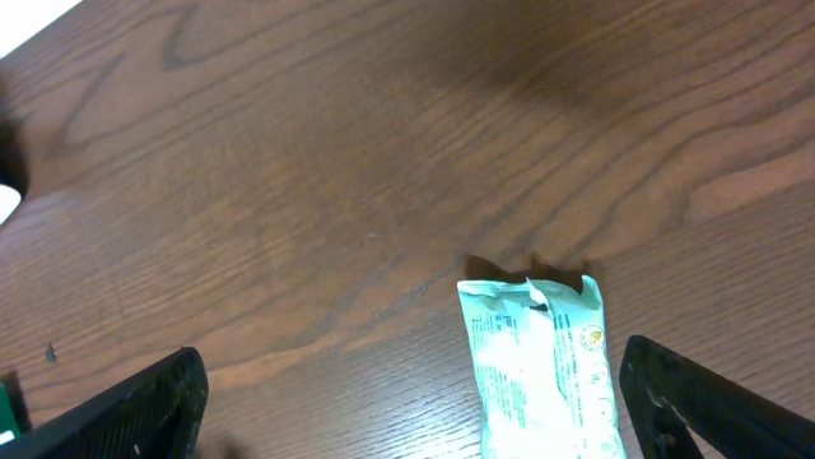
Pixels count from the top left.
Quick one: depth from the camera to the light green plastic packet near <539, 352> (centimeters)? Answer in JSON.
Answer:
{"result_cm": 22}
